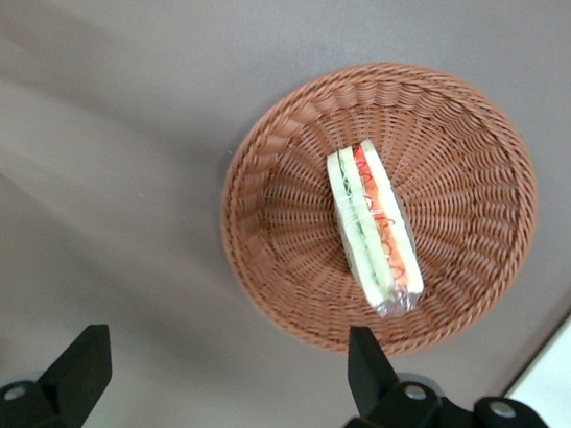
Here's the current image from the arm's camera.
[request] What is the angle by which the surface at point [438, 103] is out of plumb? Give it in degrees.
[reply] 26
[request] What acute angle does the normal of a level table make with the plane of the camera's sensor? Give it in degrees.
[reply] 73
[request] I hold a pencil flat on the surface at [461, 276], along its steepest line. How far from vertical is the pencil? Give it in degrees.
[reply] 27
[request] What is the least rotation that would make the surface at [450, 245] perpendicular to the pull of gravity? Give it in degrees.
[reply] 4
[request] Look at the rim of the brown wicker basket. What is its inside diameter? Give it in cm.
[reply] 27.4
